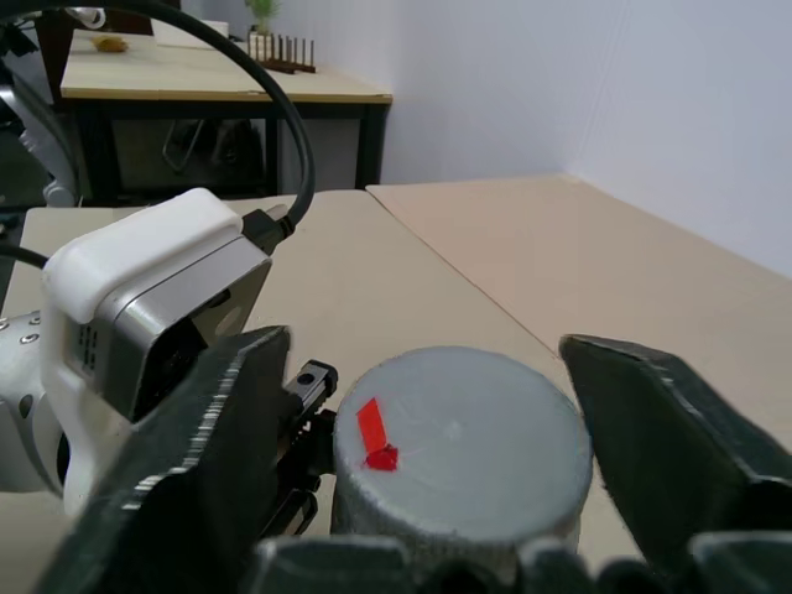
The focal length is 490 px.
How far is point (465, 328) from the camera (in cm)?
42.0
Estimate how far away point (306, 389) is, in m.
0.17
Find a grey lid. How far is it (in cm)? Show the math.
Position in the image: (460, 451)
Endpoints: (335, 434), (591, 483)
Apparent span = √((591 - 335)² + (483 - 434)²) = 261 px
Real span ≈ 4.2 cm
Distance from the camera = focal length · real span / apparent span = 490 · 4.2 / 261 = 7.9 cm
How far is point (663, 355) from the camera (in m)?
0.08
